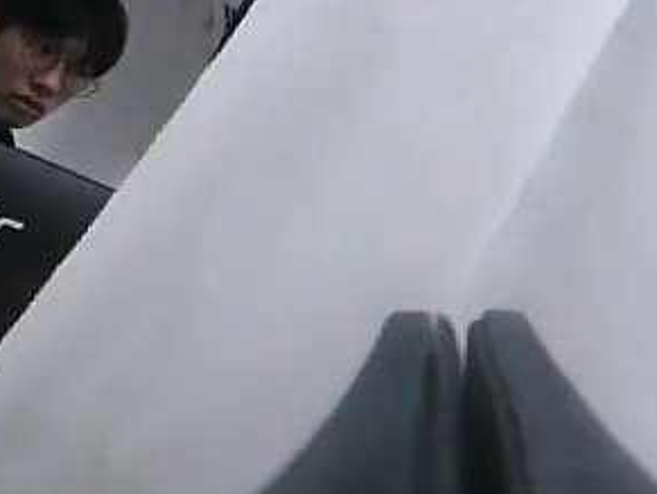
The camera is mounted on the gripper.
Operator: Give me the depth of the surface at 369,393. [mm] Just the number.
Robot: 96
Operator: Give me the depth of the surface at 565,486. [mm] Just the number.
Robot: 80
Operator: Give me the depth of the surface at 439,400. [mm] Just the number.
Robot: 96
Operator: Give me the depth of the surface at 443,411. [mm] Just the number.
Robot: 96
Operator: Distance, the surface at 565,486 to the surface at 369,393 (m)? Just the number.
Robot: 0.022
